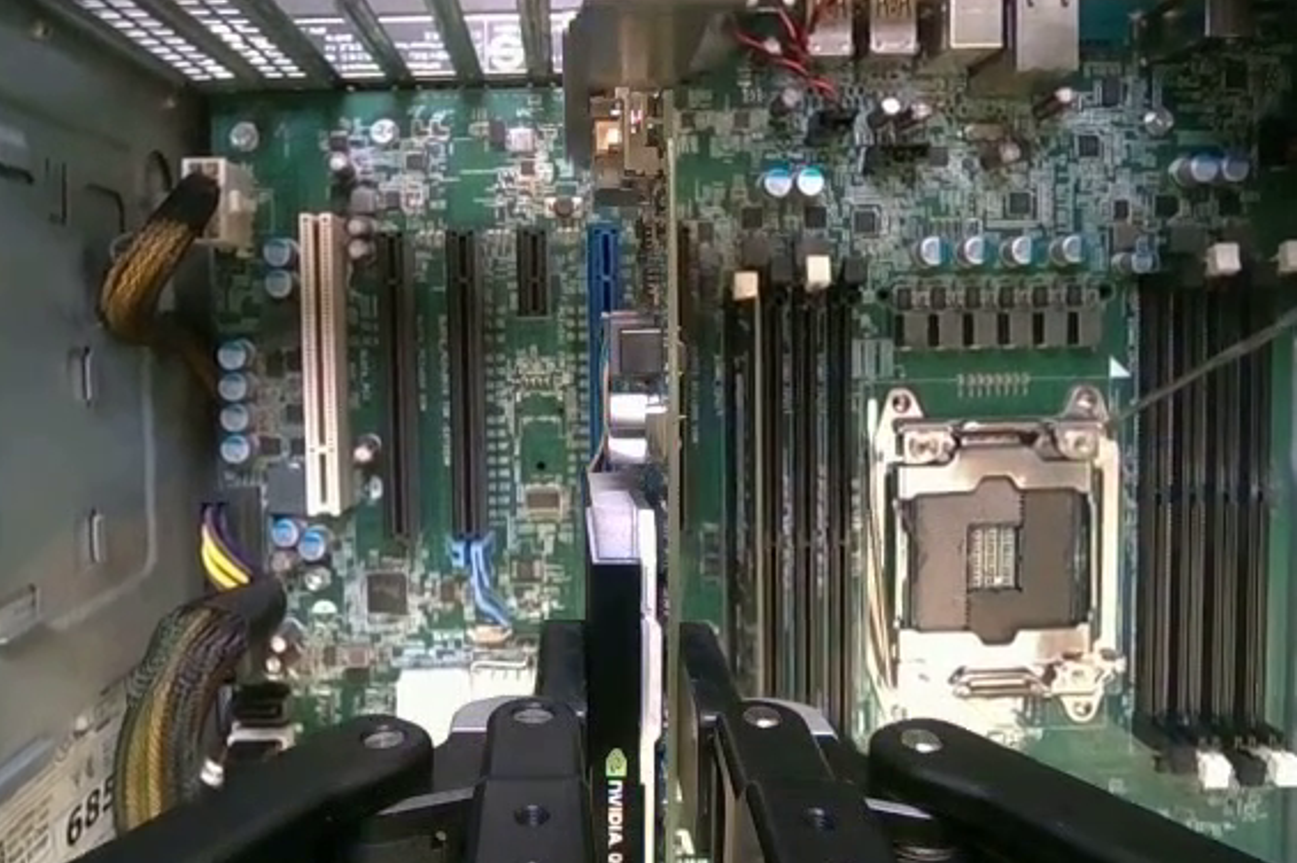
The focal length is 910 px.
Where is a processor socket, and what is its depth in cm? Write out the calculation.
Pixel: (988, 556)
Endpoints: (868, 565), (1116, 562)
Span in pixels = sqrt((1116 - 868)^2 + (565 - 562)^2) = 248 px
Actual span: about 7.5 cm
Distance from the camera = focal length * actual span / span in pixels = 910 * 7.5 / 248 = 27.5 cm
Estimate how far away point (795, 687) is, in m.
0.27
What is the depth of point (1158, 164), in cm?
26.3
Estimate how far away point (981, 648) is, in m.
0.27
